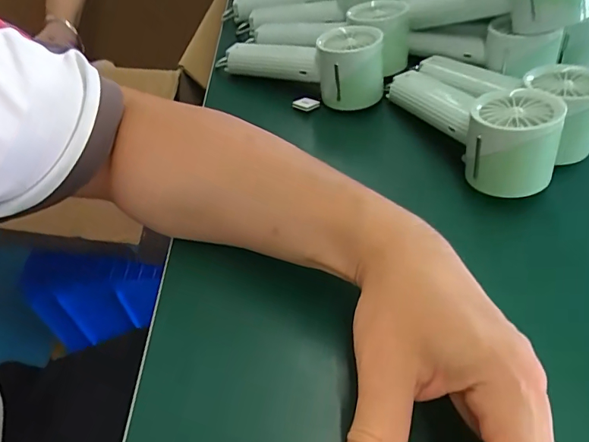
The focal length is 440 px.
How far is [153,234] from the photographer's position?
2.447 feet

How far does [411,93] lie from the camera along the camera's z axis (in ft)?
1.421

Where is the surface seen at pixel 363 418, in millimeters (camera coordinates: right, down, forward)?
(29, 83, 185)

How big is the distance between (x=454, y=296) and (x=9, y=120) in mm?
261

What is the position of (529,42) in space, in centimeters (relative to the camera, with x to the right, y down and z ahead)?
(20.7, -15.8, 38.9)

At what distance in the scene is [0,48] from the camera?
0.260 metres

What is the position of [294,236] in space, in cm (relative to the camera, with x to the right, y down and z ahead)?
(0.0, 0.9, 26.1)

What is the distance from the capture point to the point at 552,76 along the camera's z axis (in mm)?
362

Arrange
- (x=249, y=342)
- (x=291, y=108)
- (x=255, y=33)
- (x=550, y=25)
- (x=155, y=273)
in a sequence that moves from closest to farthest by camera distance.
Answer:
(x=249, y=342) → (x=550, y=25) → (x=291, y=108) → (x=255, y=33) → (x=155, y=273)

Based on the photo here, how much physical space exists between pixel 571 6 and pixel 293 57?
245 millimetres

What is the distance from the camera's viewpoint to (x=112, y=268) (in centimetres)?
87.4

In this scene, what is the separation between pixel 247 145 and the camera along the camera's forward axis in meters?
0.284

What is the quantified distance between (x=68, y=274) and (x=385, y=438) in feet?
2.830

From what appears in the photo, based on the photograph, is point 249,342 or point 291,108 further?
point 291,108

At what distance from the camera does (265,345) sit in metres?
0.293

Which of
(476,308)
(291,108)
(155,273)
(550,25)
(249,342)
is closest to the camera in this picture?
(476,308)

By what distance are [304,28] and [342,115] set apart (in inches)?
4.83

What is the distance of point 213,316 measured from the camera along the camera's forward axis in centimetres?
30.1

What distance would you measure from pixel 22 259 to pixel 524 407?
37.65 inches

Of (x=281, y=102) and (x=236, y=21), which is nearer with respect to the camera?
(x=281, y=102)

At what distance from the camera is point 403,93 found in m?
0.436

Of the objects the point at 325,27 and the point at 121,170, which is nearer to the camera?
the point at 121,170

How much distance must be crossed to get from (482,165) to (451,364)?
0.621 ft
